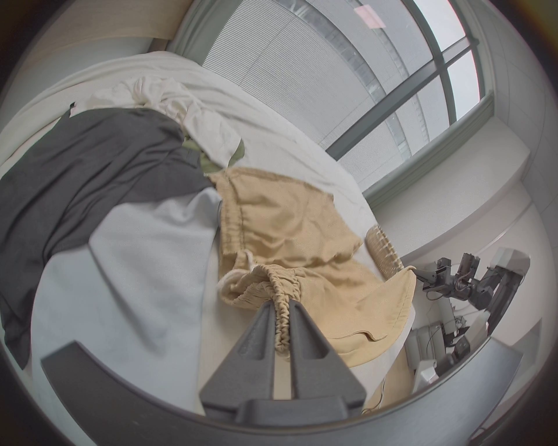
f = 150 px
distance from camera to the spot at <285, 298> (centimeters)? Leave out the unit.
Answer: 8.1
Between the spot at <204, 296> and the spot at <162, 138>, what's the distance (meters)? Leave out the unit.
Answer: 0.206
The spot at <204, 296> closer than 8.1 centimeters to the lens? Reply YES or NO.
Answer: NO
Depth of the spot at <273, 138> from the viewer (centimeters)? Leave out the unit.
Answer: 51.2
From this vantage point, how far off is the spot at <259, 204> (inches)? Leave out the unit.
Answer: 8.9
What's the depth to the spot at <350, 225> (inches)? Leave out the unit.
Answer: 22.3
